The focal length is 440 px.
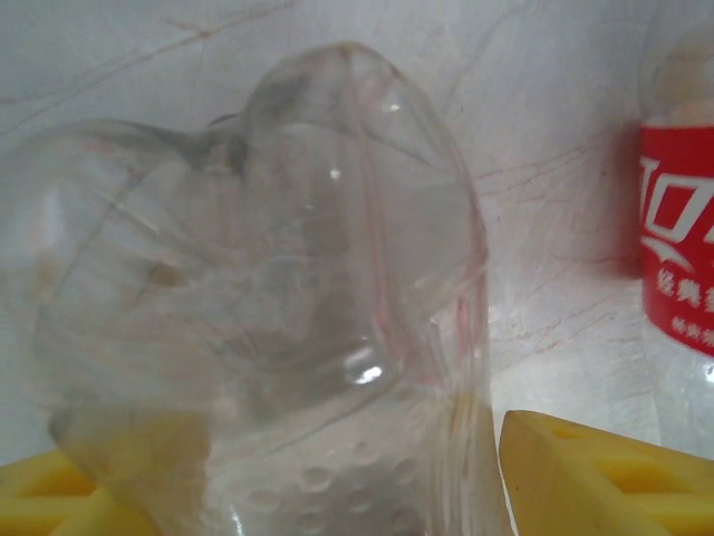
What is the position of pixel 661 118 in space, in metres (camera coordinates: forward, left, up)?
(0.109, -0.078, 0.038)

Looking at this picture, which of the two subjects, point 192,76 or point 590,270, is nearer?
point 192,76

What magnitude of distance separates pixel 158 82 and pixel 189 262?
3.5cm

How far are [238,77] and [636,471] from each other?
98 mm

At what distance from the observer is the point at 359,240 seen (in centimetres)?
9.6

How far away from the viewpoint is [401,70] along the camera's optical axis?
0.091m

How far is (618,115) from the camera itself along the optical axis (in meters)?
0.106

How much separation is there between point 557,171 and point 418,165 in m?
0.036

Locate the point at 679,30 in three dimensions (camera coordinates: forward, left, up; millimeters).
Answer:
(104, -79, 57)

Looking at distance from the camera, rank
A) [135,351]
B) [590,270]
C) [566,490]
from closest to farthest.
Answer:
[566,490]
[135,351]
[590,270]

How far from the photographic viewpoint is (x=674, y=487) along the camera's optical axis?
0.211 feet

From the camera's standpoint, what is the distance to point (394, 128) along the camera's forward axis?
93 millimetres

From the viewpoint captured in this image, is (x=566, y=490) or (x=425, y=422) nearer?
(x=566, y=490)

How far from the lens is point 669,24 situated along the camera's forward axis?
10.3 cm

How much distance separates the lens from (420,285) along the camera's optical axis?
103 mm

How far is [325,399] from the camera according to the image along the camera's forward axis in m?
0.096

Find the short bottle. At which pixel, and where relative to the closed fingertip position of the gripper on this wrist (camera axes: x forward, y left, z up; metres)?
(280, 313), offset (0.003, 0.016, 0.026)

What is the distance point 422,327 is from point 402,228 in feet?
0.080
